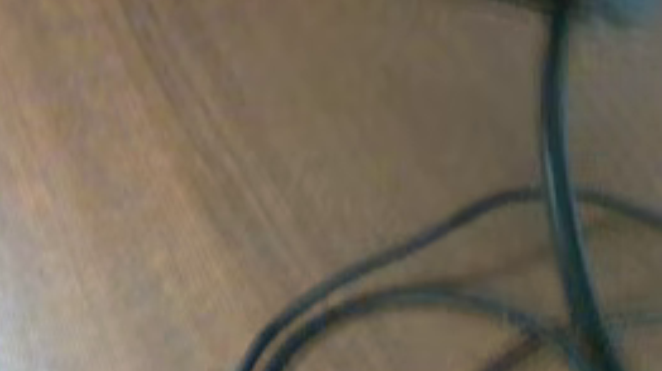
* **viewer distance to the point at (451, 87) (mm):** 419
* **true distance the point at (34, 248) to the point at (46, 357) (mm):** 55
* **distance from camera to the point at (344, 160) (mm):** 395
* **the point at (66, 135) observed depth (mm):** 413
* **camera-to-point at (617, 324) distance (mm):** 336
